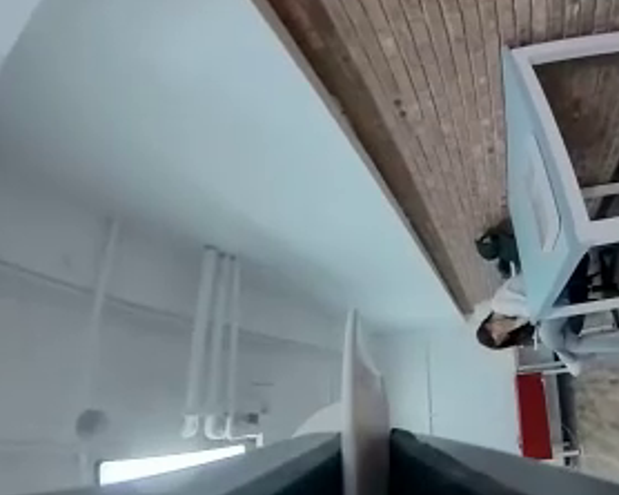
pixel of the table: x=544, y=183
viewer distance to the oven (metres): Not in this picture
range the point at x=582, y=141 to the point at x=504, y=52 (metres): 0.78
